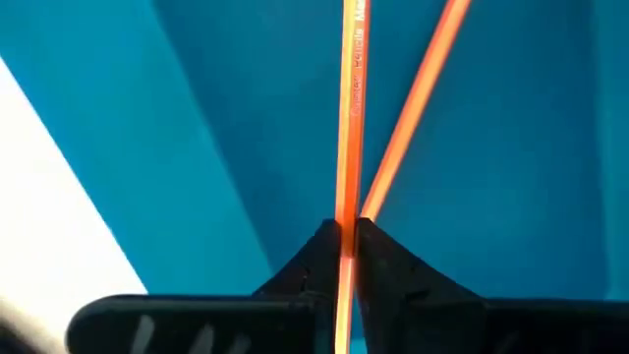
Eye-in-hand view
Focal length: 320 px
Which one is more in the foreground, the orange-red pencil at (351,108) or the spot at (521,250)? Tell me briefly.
The orange-red pencil at (351,108), by the look of it.
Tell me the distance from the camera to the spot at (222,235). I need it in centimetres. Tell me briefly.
I'd say 16.1 centimeters.
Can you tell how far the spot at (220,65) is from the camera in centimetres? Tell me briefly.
Looks like 14.9 centimeters.
